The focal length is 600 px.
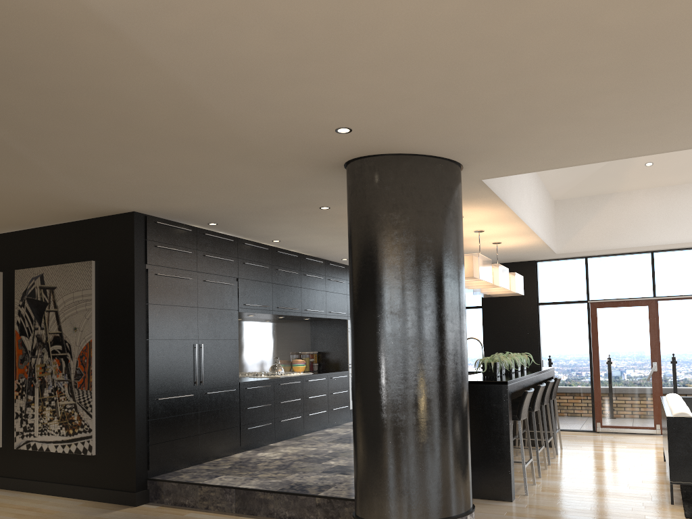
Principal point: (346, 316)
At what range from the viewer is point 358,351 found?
416cm

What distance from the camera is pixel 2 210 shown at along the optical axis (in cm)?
546

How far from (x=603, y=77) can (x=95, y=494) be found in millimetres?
5395

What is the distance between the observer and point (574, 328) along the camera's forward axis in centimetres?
944

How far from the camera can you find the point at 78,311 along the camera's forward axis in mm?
5847

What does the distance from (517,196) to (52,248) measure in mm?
4852

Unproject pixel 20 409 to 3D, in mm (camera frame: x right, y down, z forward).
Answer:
(-3370, 958, 6178)

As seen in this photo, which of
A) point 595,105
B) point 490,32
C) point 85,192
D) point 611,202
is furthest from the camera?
point 611,202

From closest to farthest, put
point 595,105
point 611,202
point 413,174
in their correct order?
point 595,105
point 413,174
point 611,202

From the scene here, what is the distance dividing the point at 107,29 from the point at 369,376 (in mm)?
2558

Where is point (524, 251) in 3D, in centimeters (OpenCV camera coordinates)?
(260, -95, 870)

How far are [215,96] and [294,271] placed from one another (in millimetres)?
5025

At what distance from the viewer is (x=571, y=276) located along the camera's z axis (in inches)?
373

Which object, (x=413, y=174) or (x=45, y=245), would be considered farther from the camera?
(x=45, y=245)

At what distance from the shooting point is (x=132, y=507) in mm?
5414

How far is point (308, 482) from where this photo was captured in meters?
5.29

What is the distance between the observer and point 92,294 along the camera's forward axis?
5775 mm

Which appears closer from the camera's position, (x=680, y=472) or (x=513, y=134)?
(x=513, y=134)

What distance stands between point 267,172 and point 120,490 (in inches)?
129

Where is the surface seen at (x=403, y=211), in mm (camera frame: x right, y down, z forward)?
(399, -728, 4116)

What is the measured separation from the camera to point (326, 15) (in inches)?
93.9

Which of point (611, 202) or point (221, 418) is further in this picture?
point (611, 202)

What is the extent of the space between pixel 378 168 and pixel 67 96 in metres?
1.97
